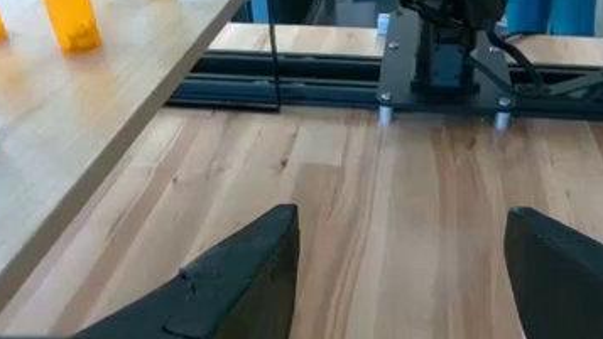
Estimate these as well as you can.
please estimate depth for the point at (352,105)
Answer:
52.3 cm
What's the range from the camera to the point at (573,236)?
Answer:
8.6 cm
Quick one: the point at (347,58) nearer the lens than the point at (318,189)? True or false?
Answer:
false
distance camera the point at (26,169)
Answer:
23.7 cm
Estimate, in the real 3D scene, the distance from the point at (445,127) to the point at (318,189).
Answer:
14.1 cm
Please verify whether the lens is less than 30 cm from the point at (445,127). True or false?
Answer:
false
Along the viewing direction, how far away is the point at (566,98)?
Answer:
47.6 cm
